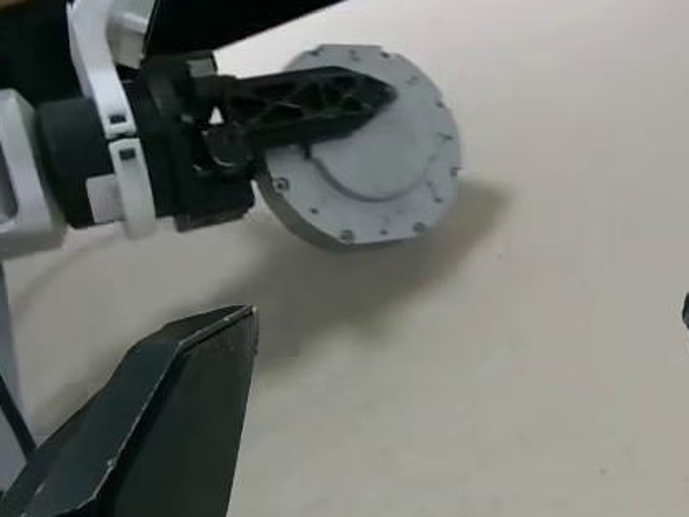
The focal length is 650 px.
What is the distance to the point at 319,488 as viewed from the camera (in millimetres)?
233

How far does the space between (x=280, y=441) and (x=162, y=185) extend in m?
0.107

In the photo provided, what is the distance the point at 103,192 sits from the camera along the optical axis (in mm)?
244

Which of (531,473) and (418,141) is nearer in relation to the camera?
(531,473)

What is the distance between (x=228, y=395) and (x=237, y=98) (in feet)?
0.600

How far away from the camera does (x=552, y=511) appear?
0.666ft

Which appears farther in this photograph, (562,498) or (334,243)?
(334,243)

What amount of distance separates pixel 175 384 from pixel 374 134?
0.726 ft

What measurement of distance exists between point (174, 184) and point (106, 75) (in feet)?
0.161

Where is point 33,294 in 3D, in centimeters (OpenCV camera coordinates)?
(-17.6, 2.1, 38.5)

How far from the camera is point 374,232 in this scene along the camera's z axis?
282mm

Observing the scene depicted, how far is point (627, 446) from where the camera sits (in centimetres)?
21.2

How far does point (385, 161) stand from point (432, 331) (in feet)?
0.250

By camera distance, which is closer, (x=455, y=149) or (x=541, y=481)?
(x=541, y=481)

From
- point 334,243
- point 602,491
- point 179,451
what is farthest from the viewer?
point 334,243

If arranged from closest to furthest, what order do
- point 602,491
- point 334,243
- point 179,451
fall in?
point 179,451 < point 602,491 < point 334,243

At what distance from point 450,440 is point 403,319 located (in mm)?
67

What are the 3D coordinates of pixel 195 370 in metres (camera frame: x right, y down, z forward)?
(-0.017, 0.013, 0.079)

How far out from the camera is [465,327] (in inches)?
10.77

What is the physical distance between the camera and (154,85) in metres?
0.258

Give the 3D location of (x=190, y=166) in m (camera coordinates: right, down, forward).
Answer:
(-0.058, -0.035, 0.255)

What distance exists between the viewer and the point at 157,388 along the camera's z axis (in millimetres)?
72

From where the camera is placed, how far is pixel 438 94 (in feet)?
0.993
